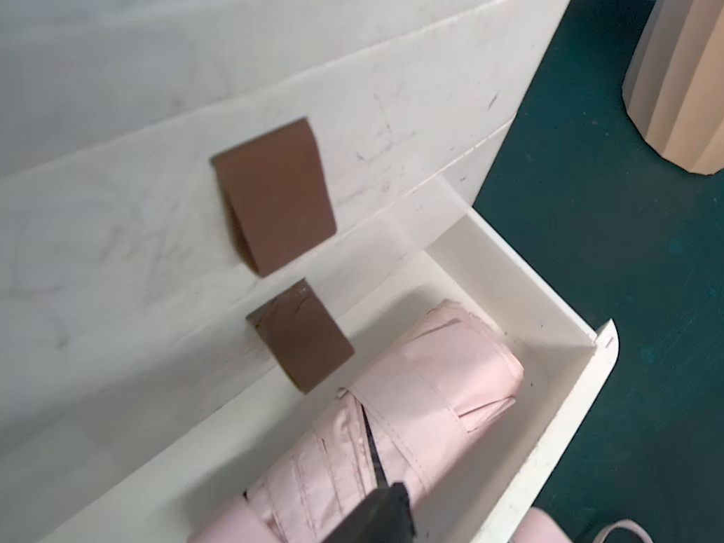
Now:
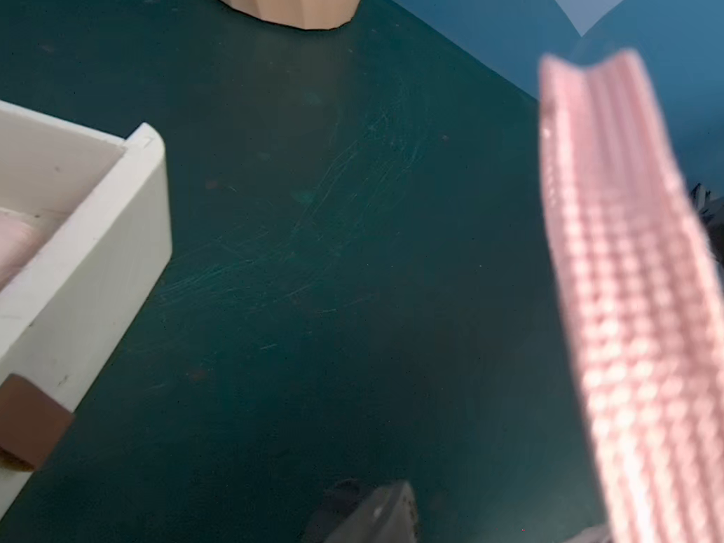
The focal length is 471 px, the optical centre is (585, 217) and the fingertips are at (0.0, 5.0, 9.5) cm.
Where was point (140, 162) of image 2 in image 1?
[604, 362]
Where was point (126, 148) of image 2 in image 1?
[597, 345]
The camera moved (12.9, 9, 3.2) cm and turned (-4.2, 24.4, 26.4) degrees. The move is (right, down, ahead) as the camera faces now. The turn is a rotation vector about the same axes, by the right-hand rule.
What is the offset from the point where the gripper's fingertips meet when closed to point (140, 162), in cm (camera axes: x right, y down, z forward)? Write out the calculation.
In image 1: (604, 362)
Lens distortion: small
Corrected for the turn = (604, 362) rotated by (4.2, -24.4, -26.4) degrees = (462, 354)
Disparity in x = 462 - 140 = 322 px
Pixels from centre = 462 - 585 = -123 px
Depth = (focal length · move right - pixels from centre · move ahead) / disparity = (471 · 12.9 - (-123) · 3.2) / 322 = (6075.9 - (-393.6)) / 322 = 6469.5 / 322 = 20.1 cm
Right of the camera = (x - centre x) · depth / focal length = (140 - 585) · 20.1 / 471 = -19.0 cm
Down from the camera = (y - centre y) · depth / focal length = (162 - 217) · 20.1 / 471 = -2.3 cm
From the fingertips = (right, down, depth) - fingertips = (-19.0, -2.3, 20.1) - (0.0, 5.0, 9.5) = (-19.0, -7.3, 10.6) cm
Between the fingers? no
